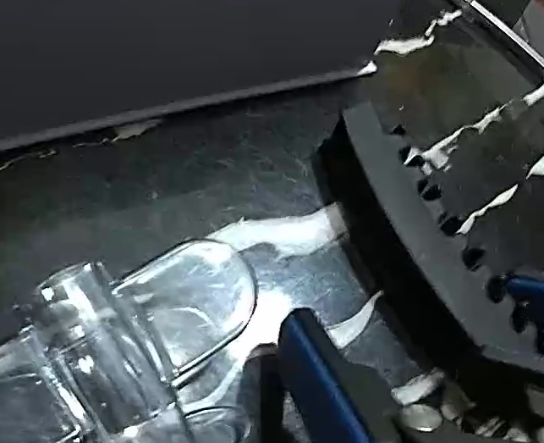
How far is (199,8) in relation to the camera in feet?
0.426

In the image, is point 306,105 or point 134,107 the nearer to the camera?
point 134,107

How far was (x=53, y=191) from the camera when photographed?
0.135 metres

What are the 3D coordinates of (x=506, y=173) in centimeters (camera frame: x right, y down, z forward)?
(9.9, -1.7, 20.0)

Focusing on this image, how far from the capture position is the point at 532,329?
14.4 cm

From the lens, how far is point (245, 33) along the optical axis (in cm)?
14.8

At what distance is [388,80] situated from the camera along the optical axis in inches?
8.06

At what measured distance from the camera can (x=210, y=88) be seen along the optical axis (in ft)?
0.533

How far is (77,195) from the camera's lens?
0.450 ft

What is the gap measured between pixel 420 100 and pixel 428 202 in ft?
0.224

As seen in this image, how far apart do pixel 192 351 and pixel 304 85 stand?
0.344ft

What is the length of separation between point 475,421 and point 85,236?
0.127m

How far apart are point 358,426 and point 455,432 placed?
0.70 inches

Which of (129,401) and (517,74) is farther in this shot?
(517,74)

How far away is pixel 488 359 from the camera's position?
13.3 cm

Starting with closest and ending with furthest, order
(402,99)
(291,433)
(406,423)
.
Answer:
(406,423) < (291,433) < (402,99)

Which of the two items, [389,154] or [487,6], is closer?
[389,154]

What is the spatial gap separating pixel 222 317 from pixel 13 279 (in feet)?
0.180

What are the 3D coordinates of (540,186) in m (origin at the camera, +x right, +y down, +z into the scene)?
(0.118, -0.011, 0.204)

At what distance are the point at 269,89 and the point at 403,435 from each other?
0.416 ft

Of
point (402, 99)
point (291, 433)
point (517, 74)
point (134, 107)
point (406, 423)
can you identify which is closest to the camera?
point (406, 423)

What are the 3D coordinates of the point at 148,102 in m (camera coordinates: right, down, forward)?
(-0.037, -0.036, 0.153)

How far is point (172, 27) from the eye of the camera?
13.1cm
